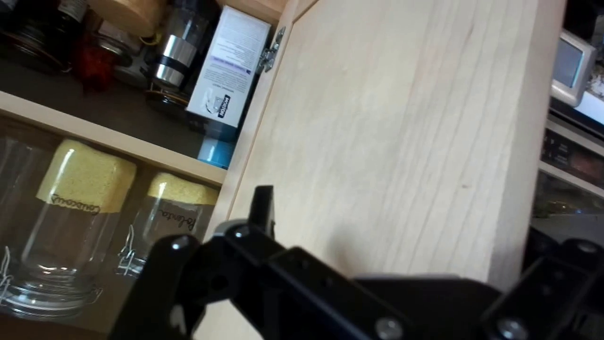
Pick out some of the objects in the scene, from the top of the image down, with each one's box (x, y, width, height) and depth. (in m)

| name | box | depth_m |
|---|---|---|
| white cardboard box | [186, 6, 84, 124] | 0.474 |
| glass clip-top jar | [0, 119, 55, 186] | 0.450 |
| blue container | [197, 136, 38, 34] | 0.591 |
| glass clip-top jar | [0, 140, 136, 179] | 0.440 |
| glass clip-top jar | [116, 173, 102, 104] | 0.484 |

